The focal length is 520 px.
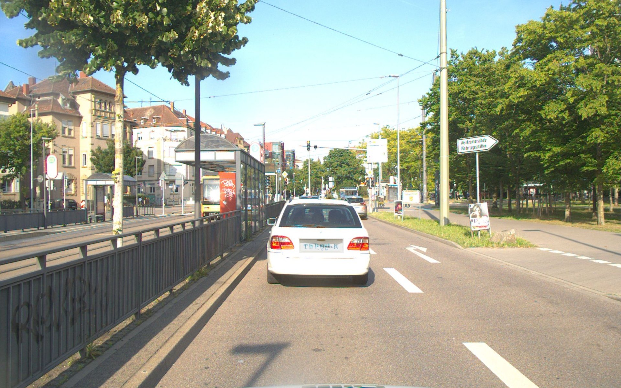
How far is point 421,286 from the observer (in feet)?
30.2

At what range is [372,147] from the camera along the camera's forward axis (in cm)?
4516

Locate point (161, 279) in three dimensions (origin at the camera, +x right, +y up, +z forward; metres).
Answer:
(-1.99, -1.10, 6.76)

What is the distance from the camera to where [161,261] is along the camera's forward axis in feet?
21.8

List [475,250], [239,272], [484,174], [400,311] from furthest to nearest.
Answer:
[484,174], [475,250], [239,272], [400,311]

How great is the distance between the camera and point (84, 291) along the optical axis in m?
4.44

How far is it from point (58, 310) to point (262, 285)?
5.22m

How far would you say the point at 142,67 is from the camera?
6.46 meters

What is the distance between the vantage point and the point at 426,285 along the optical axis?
30.5ft

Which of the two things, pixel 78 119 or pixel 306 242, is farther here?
pixel 78 119

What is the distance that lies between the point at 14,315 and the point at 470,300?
6.30m

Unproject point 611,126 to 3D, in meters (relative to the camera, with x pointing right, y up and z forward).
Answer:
(11.85, 2.46, 20.90)

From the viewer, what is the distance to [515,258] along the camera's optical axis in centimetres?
1336

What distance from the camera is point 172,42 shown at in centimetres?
630

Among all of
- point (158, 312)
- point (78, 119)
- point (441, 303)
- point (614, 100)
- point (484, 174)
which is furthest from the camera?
point (78, 119)

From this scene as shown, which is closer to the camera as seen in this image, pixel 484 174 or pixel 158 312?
pixel 158 312

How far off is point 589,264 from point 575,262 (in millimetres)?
445

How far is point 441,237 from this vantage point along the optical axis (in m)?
19.3

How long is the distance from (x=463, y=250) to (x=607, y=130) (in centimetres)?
949

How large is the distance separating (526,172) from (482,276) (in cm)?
2319

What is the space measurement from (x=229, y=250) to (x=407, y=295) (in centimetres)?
581

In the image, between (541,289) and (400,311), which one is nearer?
(400,311)

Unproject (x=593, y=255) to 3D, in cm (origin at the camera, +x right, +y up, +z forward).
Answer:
(680, -152, 1280)
